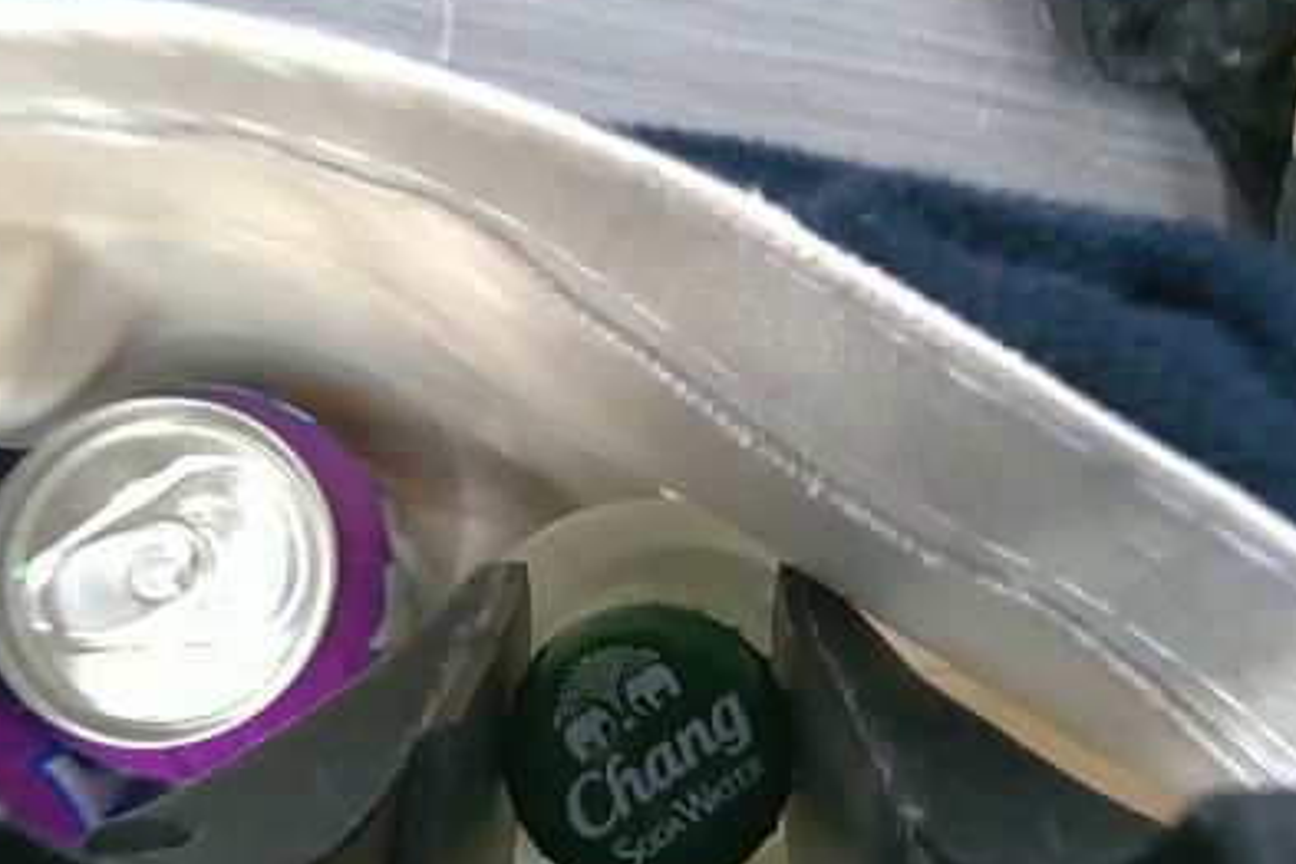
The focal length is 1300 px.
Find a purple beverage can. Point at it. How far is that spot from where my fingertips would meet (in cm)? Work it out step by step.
Where the fingertips would meet: pixel (649, 595), depth ~ 14.9 cm
Purple beverage can: pixel (199, 565), depth ~ 19.7 cm
Ahead = object depth - fingertip depth = 19.7 - 14.9 = 4.8 cm
Right of the fingertips ~ -6.9 cm
Down from the fingertips ~ 0.1 cm
Distance = sqrt(ahead**2 + right**2 + down**2) = sqrt(4.8**2 + (-6.9)**2 + 0.1**2) = 8.4 cm
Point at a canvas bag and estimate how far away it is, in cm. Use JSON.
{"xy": [608, 301], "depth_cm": 9.2}
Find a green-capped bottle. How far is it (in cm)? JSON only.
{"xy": [654, 730], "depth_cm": 12.1}
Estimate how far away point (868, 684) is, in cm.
10.5
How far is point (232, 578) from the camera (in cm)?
19.7
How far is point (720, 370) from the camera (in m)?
0.09
